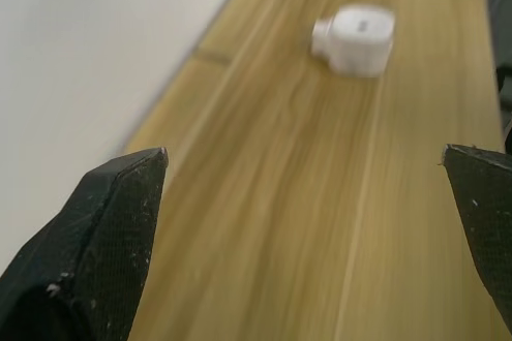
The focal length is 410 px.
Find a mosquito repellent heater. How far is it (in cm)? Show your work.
Position in the image: (355, 38)
Edge pixels: (312, 35), (392, 43)
Span in the image = √((392 - 312)² + (43 - 35)²) = 80 px
Physical span ≈ 8.1 cm
Depth = focal length × physical span / span in the image = 410 × 8.1 / 80 = 41.5 cm
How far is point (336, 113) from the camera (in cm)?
35.2
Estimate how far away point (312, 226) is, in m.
0.275
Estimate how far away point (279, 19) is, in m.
0.477
